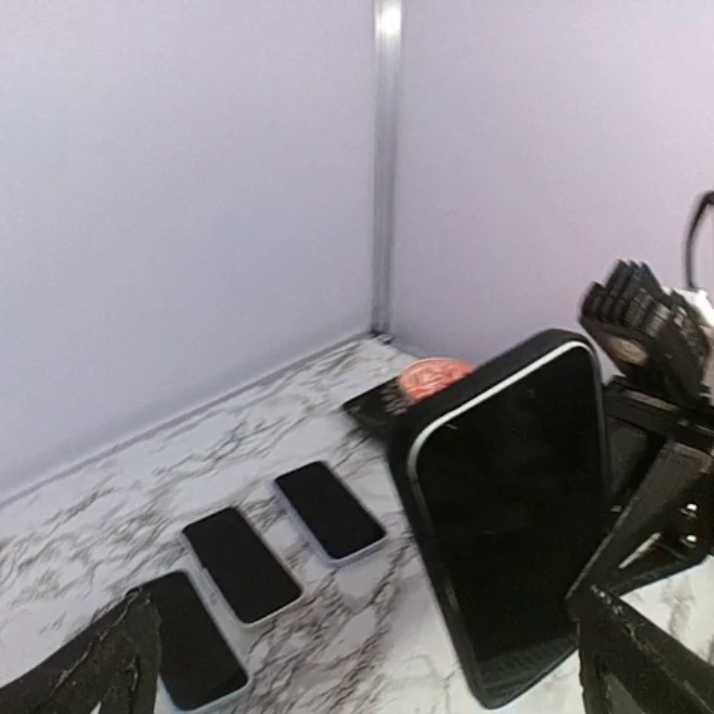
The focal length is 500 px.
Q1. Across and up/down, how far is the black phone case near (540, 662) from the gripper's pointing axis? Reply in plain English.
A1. It's 7.5 cm right and 10.5 cm down in the gripper's frame.

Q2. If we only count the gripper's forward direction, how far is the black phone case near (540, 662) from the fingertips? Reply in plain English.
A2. 5.0 cm along the approach axis.

